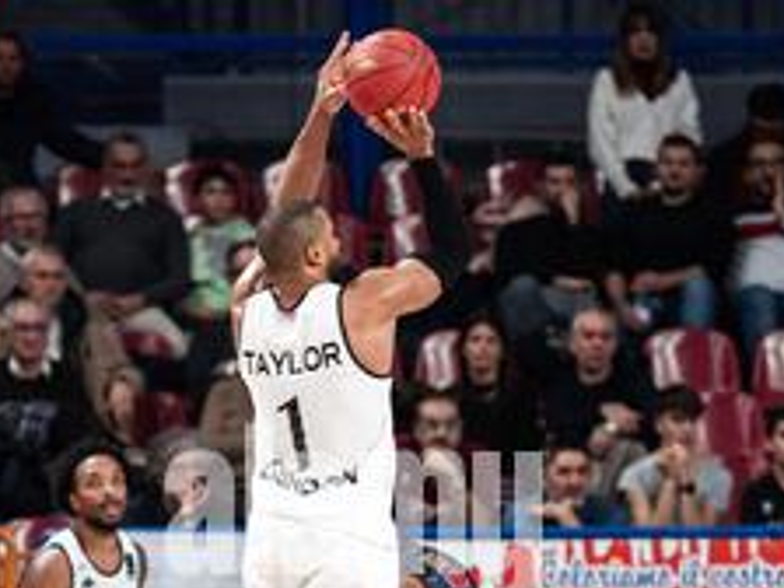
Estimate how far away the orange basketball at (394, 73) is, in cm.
1262.5
